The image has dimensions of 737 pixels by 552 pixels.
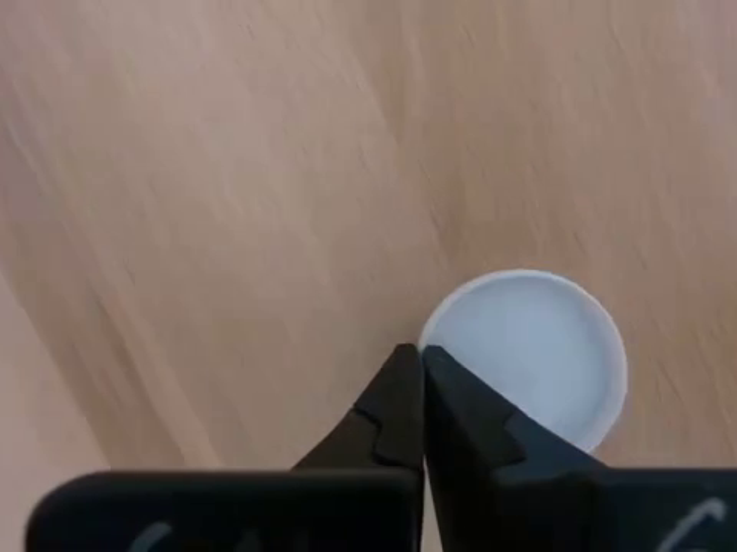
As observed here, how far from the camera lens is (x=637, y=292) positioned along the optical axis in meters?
0.110

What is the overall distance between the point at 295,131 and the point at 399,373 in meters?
0.060

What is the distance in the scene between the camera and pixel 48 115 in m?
0.166

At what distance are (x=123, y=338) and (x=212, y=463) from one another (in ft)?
0.176

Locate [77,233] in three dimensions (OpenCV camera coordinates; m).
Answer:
(-0.099, -0.014, 0.170)

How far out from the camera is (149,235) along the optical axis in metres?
0.167

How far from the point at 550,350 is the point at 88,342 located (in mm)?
153

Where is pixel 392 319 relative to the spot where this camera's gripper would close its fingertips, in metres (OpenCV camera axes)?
(-0.006, -0.009, 0.008)

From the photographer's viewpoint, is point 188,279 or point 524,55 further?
point 188,279

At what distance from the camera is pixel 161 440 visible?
0.176m

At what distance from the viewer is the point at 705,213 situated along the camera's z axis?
0.107m

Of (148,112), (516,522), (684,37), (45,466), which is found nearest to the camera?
(516,522)

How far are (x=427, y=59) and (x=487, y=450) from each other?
0.083m

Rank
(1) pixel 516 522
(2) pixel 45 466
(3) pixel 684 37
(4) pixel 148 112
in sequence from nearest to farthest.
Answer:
(1) pixel 516 522
(3) pixel 684 37
(4) pixel 148 112
(2) pixel 45 466

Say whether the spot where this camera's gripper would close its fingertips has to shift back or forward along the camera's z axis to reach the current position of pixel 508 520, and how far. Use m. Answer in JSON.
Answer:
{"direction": "back", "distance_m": 0.054}

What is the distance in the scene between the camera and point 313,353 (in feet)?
0.392

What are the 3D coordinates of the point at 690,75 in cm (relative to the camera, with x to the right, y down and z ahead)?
(6.8, -4.2, 10.3)

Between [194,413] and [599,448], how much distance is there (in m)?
0.129

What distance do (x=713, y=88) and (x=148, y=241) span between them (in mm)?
162

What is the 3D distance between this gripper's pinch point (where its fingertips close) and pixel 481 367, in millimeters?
16

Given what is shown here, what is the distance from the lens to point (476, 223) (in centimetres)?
11.2

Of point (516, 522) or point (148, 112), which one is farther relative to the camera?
point (148, 112)

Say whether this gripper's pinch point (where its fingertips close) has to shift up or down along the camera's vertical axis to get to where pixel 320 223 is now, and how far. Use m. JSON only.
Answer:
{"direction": "up", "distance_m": 0.031}

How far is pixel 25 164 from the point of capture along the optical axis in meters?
0.169

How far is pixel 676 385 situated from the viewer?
0.112m

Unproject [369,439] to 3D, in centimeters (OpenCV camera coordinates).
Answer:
(0.0, 2.1, 6.5)

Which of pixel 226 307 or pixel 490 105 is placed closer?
pixel 490 105
